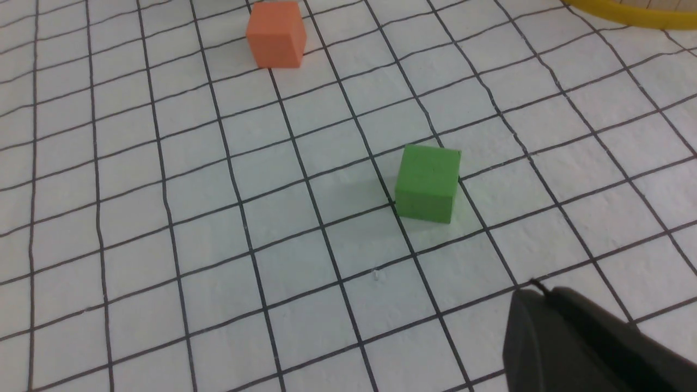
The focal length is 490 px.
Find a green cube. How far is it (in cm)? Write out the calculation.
Position in the image: (429, 182)
Edge pixels: (421, 220), (433, 146)
Size in pixels = sqrt((433 - 421)^2 + (220 - 146)^2) = 75 px
True size ≈ 4.6 cm
Depth = focal length * true size / size in pixels = 490 * 4.6 / 75 = 30.1 cm
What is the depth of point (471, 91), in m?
0.36
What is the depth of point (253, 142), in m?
0.36
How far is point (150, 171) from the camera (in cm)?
35.7
